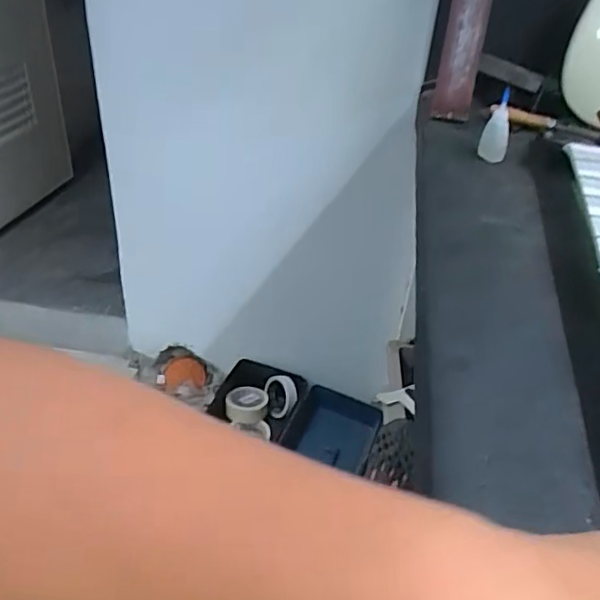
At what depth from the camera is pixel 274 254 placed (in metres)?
1.626

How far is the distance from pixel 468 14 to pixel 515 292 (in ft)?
1.671

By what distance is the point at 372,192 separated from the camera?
1.036m

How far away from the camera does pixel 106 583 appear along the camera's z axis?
0.173 metres

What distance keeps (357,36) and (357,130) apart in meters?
0.301

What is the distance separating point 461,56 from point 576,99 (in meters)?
0.197

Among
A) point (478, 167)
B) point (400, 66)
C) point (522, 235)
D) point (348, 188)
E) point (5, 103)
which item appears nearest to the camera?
point (522, 235)

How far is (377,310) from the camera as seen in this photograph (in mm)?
1252

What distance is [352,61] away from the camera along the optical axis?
0.655 m

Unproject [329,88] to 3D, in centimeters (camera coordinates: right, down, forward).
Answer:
(3.7, -26.2, 72.2)

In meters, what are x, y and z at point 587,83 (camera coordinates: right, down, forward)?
(0.412, -0.310, 0.832)

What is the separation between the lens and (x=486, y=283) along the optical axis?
1.562 feet

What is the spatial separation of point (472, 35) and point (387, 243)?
1.365ft

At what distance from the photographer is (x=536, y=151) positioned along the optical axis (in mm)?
751

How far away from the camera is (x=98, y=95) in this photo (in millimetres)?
1269

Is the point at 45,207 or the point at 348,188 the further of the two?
the point at 45,207

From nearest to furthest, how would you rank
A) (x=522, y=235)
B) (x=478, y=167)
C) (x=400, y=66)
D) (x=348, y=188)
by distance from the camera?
(x=522, y=235) → (x=478, y=167) → (x=400, y=66) → (x=348, y=188)

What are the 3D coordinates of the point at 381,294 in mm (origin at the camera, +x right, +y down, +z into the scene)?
(172, -11, 1219)

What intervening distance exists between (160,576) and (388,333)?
3.697 ft

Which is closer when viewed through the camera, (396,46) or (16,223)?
(396,46)

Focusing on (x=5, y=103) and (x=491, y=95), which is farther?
(x=5, y=103)

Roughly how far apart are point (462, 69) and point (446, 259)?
1.363 ft

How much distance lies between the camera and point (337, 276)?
127.1 cm
